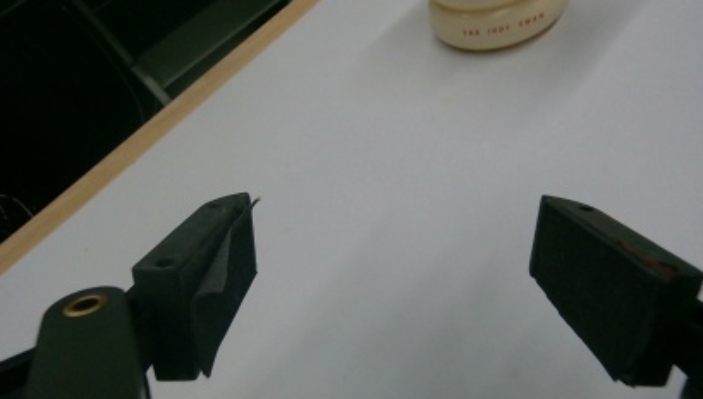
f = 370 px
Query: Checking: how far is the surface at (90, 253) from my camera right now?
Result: It's roughly 29.6cm from the lens.
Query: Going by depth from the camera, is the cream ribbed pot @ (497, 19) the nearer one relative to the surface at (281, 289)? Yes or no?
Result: no
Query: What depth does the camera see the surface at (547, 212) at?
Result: Looks like 9.2cm.
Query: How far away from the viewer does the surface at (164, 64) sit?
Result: I'd estimate 153.3cm.
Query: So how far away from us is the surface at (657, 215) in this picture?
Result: It's about 17.0cm away.
